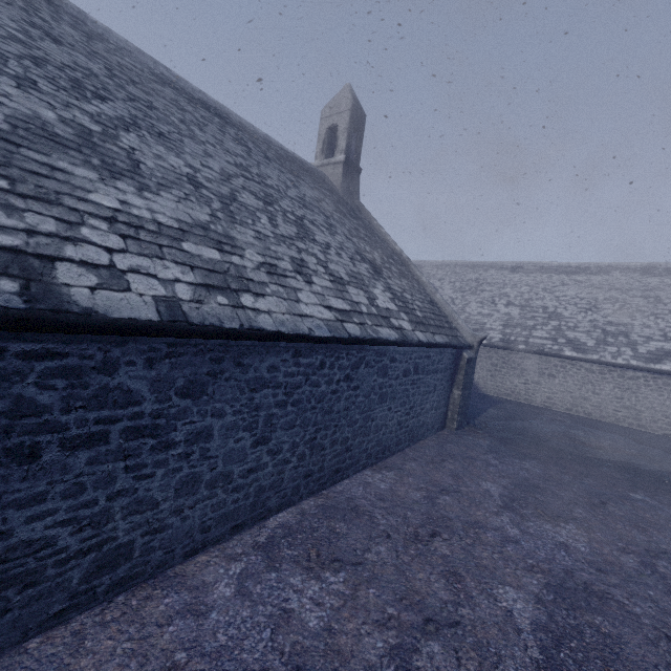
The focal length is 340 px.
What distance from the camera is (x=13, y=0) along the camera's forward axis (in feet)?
19.0

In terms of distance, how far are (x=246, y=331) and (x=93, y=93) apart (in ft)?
15.7

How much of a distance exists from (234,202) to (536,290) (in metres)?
21.6

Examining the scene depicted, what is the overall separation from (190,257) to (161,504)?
115 inches

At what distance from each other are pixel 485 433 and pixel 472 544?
22.5 ft

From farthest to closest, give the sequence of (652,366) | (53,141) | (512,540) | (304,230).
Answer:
1. (652,366)
2. (304,230)
3. (512,540)
4. (53,141)

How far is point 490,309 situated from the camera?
2159 centimetres

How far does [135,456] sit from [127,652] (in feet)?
5.35

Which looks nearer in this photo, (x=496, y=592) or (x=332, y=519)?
(x=496, y=592)

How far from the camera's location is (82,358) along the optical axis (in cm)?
294

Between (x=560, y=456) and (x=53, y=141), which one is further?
(x=560, y=456)

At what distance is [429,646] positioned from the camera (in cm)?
339

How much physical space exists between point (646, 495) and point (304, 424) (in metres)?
8.65

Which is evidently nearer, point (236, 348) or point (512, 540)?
point (236, 348)

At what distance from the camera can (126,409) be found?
3.28 meters

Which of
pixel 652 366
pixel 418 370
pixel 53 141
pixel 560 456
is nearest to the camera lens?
pixel 53 141

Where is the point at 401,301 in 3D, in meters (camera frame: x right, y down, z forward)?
(1.83, -0.95, 9.35)

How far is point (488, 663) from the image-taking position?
10.8 ft

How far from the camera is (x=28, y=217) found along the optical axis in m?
3.03

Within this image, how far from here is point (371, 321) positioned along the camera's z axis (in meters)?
6.92

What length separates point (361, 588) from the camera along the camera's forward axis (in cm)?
400

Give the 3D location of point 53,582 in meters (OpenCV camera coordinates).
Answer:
(-2.53, 2.22, 3.01)

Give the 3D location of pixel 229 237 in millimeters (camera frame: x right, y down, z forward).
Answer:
(-1654, -1524, 5215)
